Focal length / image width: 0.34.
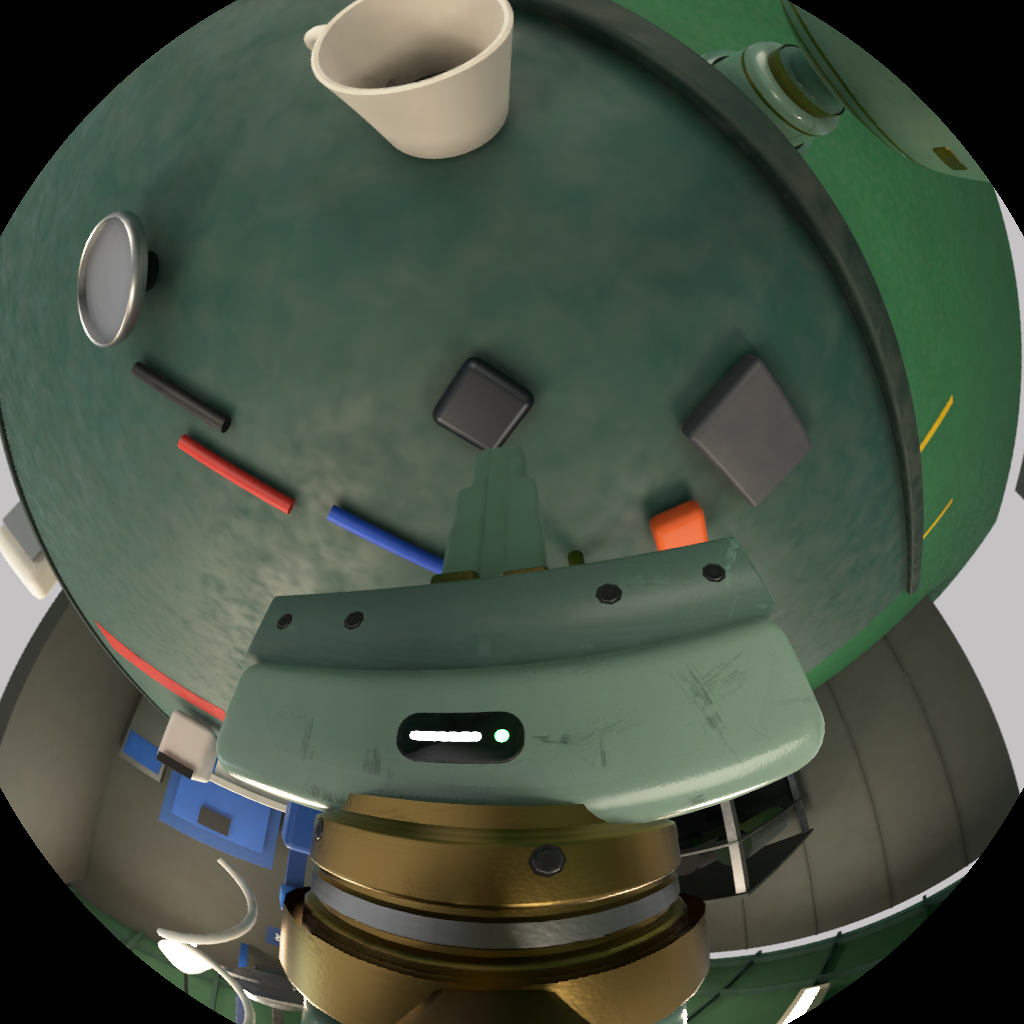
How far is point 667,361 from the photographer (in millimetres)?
226

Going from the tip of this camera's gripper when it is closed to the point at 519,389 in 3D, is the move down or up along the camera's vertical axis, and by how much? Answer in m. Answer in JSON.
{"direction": "up", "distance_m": 0.063}

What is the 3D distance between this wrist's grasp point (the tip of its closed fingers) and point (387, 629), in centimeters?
10.1

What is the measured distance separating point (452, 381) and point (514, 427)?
0.055 metres

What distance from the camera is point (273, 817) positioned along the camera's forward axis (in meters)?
2.362

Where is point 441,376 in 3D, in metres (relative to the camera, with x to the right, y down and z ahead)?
(-0.051, -0.097, 0.235)

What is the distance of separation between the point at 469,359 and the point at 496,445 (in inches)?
2.57

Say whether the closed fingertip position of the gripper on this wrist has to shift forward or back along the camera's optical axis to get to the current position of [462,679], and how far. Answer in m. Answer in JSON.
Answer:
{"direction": "back", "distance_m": 0.101}

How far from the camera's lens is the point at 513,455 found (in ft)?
0.444

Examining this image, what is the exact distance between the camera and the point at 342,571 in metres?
0.354

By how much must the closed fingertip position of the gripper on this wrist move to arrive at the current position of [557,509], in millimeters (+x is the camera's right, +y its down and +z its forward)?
(44, 17, 155)

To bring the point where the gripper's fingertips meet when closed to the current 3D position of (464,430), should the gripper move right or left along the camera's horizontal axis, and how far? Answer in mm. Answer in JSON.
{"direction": "left", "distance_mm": 30}

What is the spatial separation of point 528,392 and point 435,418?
0.068m

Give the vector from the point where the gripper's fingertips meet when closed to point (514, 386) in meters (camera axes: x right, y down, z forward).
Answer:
(0.006, -0.065, 0.075)

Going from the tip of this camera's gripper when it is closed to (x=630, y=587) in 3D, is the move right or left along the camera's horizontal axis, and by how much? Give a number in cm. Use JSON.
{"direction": "right", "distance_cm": 2.5}

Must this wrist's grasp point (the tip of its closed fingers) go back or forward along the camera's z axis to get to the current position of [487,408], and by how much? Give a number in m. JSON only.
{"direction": "forward", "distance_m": 0.081}

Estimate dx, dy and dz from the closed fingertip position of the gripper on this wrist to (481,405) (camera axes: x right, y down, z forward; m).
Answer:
(-0.017, -0.053, 0.080)

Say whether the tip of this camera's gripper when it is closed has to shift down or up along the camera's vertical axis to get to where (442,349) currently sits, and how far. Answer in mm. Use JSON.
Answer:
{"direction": "up", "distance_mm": 94}

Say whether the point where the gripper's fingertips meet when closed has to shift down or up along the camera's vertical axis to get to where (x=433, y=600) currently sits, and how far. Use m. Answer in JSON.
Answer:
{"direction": "down", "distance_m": 0.037}

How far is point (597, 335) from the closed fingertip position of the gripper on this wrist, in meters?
0.138
